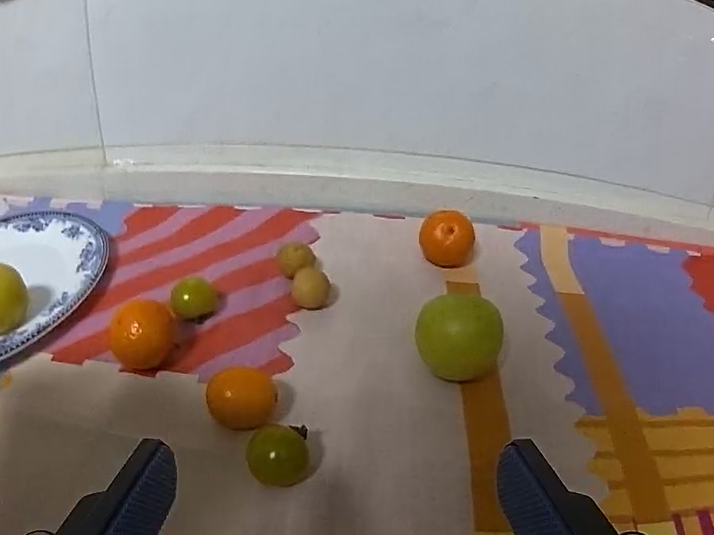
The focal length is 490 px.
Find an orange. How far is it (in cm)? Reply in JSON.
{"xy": [239, 394], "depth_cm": 23.0}
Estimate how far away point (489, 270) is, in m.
0.364
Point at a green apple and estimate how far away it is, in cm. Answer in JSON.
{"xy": [458, 333], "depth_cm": 25.1}
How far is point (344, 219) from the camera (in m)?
0.397
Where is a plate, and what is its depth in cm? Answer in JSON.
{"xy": [58, 252], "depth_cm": 36.3}
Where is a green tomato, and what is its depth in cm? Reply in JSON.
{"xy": [279, 455], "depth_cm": 20.7}
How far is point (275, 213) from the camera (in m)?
0.400
